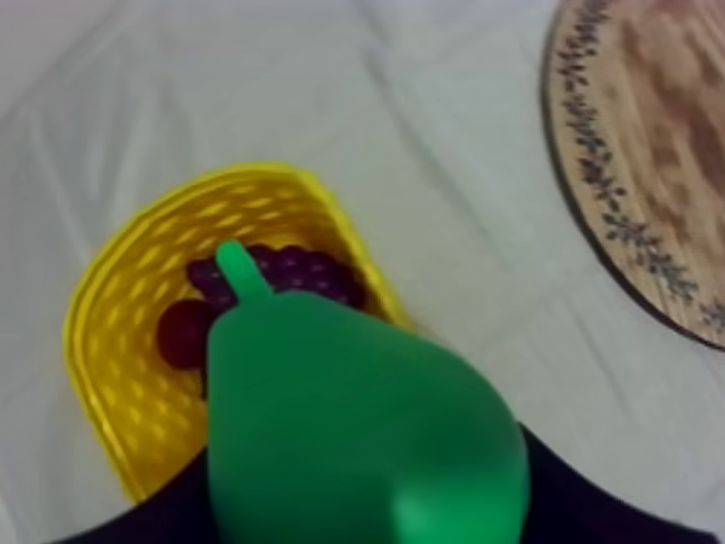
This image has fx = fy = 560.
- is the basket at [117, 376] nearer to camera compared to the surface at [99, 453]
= Yep.
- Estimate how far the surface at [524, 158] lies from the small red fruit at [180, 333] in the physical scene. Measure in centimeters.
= 25.2
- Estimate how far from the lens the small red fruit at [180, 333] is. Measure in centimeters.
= 33.9
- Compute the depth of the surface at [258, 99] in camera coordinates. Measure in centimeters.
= 39.8
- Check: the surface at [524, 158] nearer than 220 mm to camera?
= Nope.
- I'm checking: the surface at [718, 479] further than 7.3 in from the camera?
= Yep.
